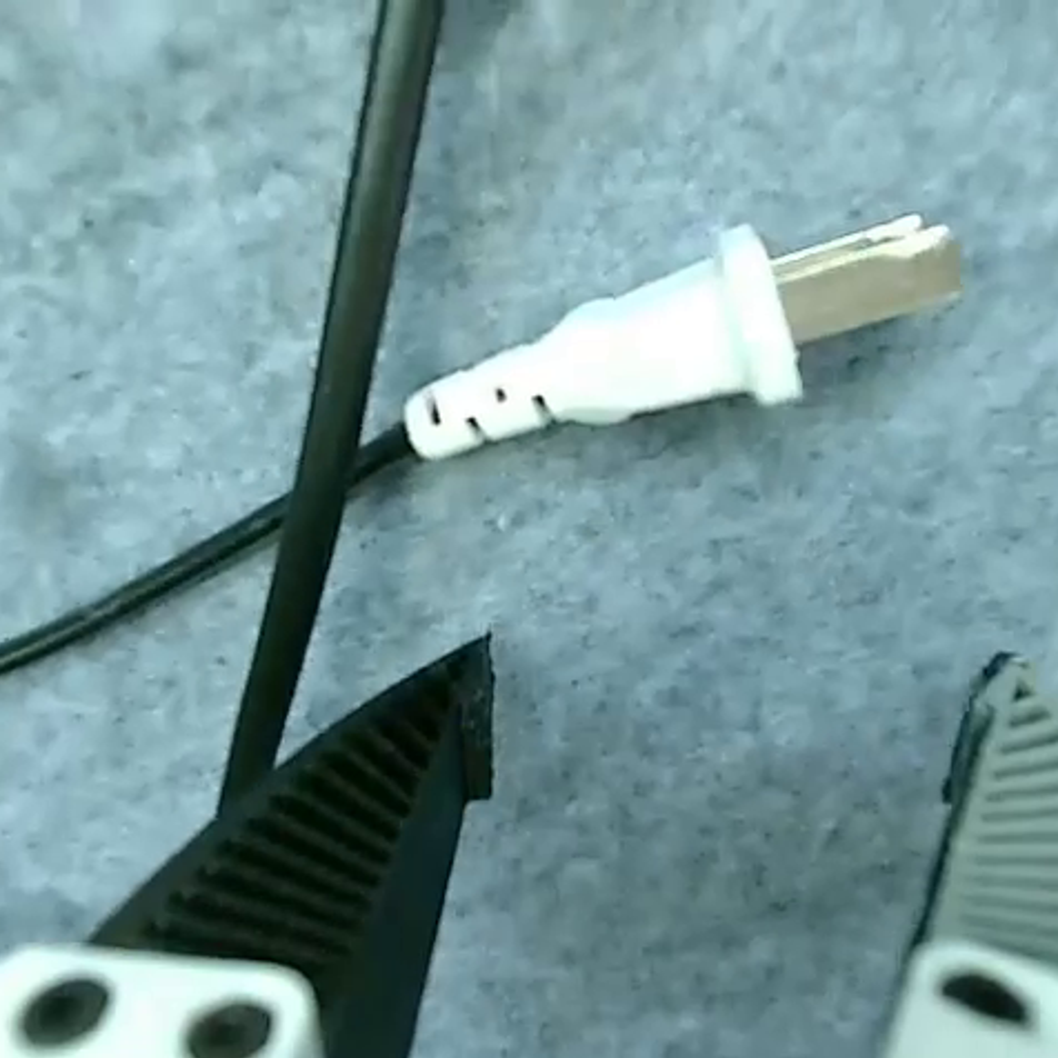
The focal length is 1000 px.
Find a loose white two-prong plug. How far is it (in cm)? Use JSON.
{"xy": [687, 343], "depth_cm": 8.9}
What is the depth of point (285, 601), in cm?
10.3
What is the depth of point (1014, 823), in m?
0.093
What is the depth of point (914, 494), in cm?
11.9
